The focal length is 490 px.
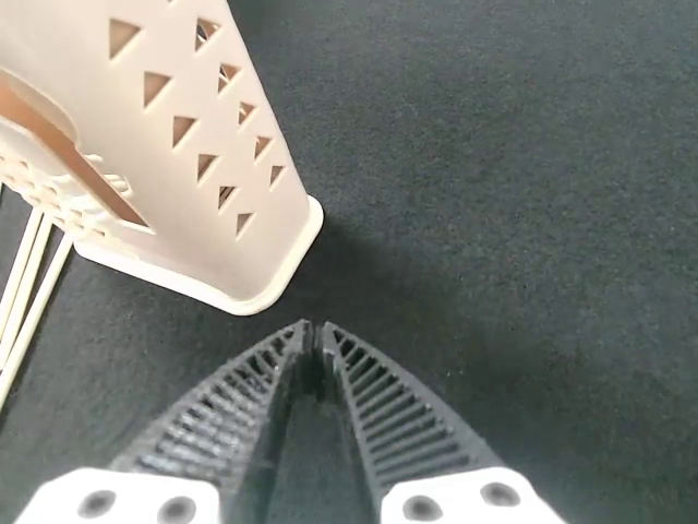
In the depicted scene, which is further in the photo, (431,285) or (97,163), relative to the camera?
(431,285)

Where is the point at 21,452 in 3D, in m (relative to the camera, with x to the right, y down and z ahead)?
(-0.136, 0.085, 0.209)

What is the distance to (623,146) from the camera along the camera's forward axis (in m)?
0.20

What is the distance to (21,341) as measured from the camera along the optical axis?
24.0 cm

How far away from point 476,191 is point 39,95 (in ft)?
0.52

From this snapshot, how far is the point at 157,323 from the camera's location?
222 millimetres

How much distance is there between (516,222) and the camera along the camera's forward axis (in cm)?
19.8

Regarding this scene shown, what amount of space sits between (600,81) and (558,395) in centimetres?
14.4

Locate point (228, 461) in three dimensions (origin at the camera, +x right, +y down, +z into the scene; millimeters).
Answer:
(-20, 37, 87)

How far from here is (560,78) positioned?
9.03 inches

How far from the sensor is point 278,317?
0.673 ft

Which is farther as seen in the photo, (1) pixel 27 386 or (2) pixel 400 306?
(1) pixel 27 386

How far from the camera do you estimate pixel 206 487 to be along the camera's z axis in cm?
7.8

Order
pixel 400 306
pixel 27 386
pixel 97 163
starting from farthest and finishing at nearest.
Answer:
pixel 27 386
pixel 400 306
pixel 97 163

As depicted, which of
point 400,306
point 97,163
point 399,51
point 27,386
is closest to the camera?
point 97,163

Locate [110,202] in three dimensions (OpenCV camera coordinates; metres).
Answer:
(-0.086, -0.018, 0.185)

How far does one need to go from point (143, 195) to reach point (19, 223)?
0.586 feet

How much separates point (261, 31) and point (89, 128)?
0.21 m

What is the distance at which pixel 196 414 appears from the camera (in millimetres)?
98

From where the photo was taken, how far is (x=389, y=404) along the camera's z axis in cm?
10.2

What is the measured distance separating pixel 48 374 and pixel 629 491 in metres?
0.23
